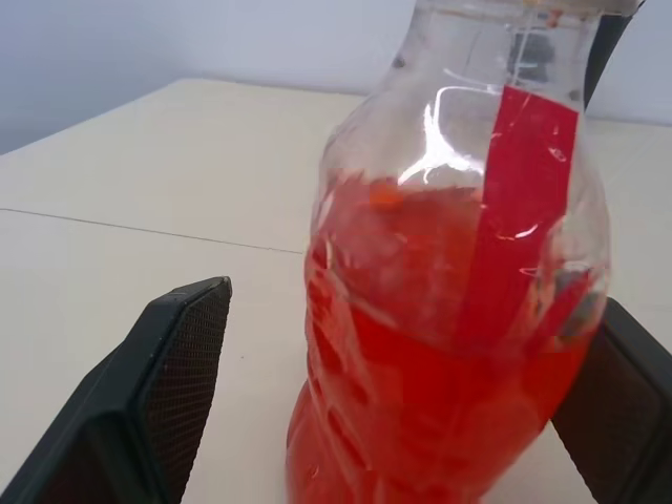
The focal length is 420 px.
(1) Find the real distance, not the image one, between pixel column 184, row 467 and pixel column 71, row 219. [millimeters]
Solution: 279 mm
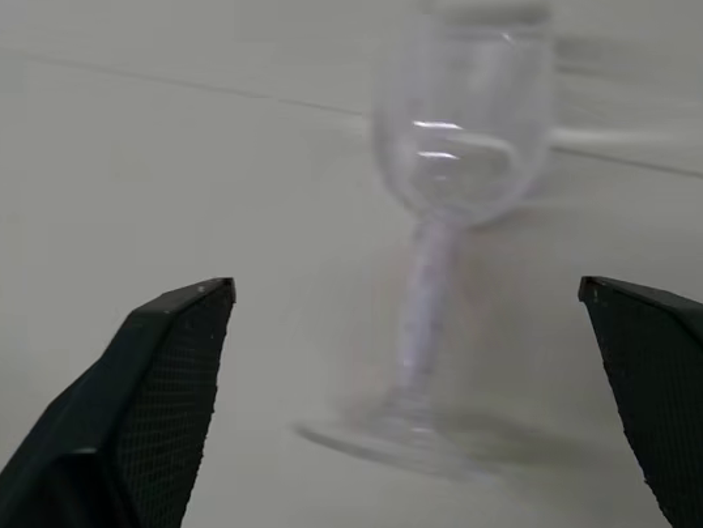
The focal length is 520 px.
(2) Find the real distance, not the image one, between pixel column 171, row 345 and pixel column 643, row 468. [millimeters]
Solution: 75 mm
